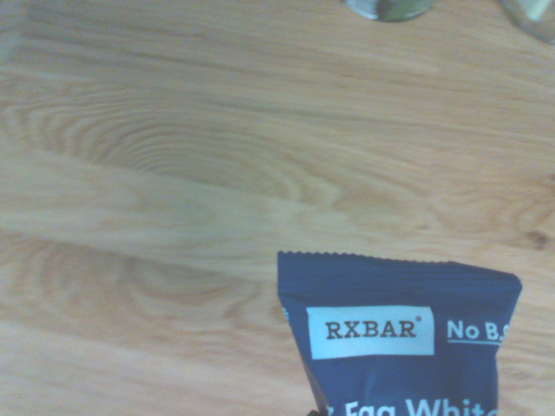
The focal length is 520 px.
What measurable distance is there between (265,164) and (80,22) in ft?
0.462

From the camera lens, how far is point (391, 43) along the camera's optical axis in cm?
32.6

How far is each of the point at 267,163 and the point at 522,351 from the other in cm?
17.5

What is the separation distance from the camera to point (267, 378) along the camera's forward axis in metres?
0.281

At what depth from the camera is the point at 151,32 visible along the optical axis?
319 mm

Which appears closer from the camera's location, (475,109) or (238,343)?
(238,343)

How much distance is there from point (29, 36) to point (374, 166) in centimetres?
21.8

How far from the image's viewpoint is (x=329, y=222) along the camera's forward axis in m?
0.300

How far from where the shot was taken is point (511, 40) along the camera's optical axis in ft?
1.087

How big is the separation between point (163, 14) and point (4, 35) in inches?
3.68

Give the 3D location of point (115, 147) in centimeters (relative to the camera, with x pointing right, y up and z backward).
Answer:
(-9.3, 3.2, -30.3)

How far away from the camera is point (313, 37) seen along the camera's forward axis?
32.5 cm

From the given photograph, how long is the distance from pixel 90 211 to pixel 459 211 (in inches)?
8.21

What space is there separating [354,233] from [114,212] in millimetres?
136

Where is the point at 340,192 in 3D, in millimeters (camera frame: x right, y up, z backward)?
(36, 6, -304)

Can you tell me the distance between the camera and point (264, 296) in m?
0.290

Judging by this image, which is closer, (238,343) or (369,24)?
(238,343)

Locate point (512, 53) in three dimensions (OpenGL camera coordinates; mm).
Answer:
(145, 93, -329)

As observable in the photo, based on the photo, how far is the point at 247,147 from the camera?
30.7 centimetres

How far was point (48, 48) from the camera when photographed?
0.314 meters
